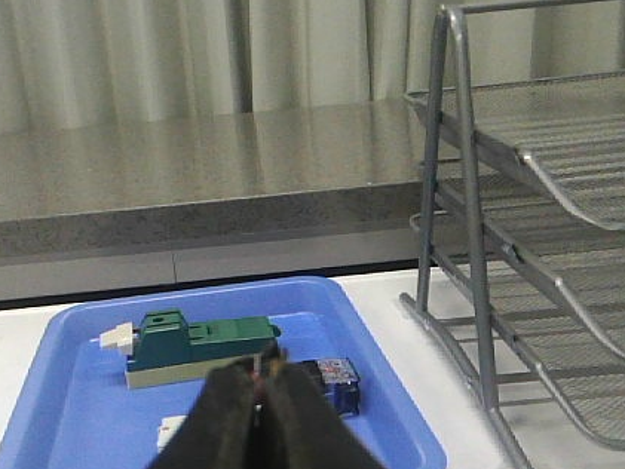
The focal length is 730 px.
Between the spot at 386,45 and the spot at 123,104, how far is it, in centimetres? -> 48.2 cm
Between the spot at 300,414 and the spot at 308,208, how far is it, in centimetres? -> 64.9 cm
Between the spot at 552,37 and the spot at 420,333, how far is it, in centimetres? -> 95.1 cm
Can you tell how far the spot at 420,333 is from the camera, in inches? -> 24.9 in
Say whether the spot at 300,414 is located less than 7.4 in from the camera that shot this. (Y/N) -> Y
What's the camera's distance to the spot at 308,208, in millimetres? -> 746 mm
